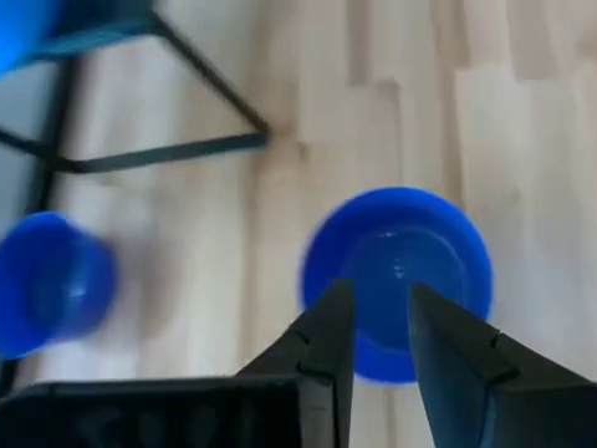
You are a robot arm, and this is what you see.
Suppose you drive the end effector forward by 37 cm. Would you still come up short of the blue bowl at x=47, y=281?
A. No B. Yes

A.

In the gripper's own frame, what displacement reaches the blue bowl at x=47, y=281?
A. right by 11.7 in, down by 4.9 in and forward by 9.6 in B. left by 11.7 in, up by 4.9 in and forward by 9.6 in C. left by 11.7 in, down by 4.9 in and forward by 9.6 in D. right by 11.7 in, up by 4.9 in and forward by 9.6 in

C.

